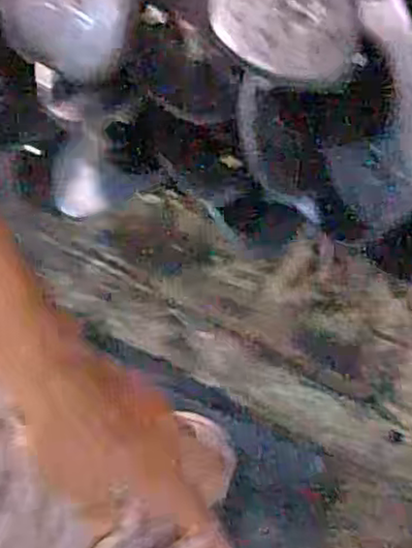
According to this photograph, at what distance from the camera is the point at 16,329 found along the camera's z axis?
599mm

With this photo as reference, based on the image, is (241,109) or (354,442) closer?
(241,109)

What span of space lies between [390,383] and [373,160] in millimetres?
196

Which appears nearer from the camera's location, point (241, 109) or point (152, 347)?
point (241, 109)

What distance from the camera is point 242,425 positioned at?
1.934 ft

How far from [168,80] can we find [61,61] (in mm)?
84

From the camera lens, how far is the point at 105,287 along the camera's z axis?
23.84 inches

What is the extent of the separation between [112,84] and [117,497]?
1.069 ft

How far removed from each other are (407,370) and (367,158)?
0.192m

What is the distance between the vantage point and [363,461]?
1.911ft

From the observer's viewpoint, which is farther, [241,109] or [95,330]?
[95,330]

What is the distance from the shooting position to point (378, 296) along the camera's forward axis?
1.943ft

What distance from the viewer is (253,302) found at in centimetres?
60.0

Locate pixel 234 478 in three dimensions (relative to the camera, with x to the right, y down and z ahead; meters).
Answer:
(0.023, 0.164, 0.578)

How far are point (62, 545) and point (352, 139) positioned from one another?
1.247 feet

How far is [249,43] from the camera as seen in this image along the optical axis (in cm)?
44.7

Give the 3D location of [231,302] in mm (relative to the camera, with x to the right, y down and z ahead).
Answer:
(22, 23, 602)

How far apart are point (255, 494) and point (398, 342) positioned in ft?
0.563

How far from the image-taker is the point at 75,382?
0.596 metres

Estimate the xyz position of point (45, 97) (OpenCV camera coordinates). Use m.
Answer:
(-0.127, -0.139, 0.524)

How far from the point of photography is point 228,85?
1.636ft
